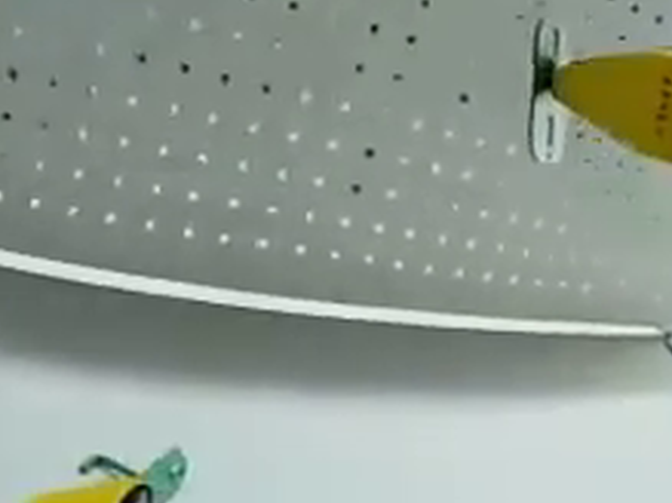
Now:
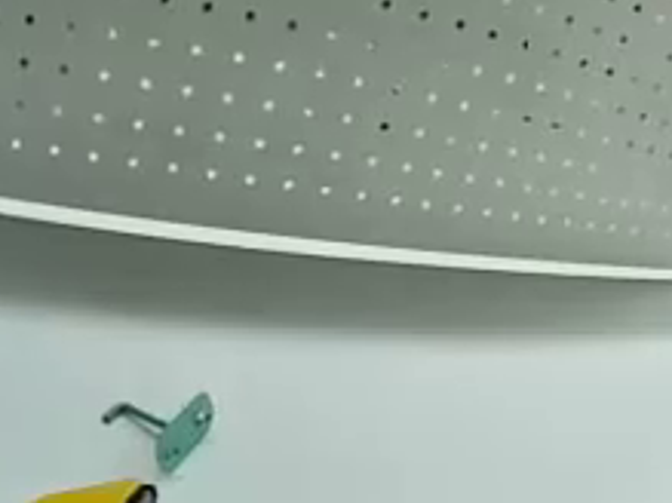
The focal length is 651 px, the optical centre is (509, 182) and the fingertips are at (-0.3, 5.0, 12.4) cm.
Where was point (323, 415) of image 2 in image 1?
[297, 470]
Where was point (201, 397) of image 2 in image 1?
[174, 450]
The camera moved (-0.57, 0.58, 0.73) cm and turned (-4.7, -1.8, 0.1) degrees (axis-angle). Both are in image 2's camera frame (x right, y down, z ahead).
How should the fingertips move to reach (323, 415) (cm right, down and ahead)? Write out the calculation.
In image 1: (297, 470)
Lens distortion: too large to triangulate
Depth by eye ≈ 30.7 cm
Right of the camera ≈ -9.4 cm
Down from the camera ≈ 11.8 cm
Offset = (right, down, depth) - fingertips = (-9.4, 11.8, 30.7) - (-0.3, 5.0, 12.4) = (-9.1, 6.8, 18.3) cm
If I closed now, would that point be between the fingertips? no
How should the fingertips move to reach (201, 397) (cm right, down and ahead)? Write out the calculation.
In image 1: (174, 450)
Lens distortion: too large to triangulate
Depth by eye ≈ 25.3 cm
Right of the camera ≈ -13.6 cm
Down from the camera ≈ 9.4 cm
Offset = (right, down, depth) - fingertips = (-13.6, 9.4, 25.3) - (-0.3, 5.0, 12.4) = (-13.3, 4.4, 12.9) cm
If I closed now, would that point be between the fingertips? no
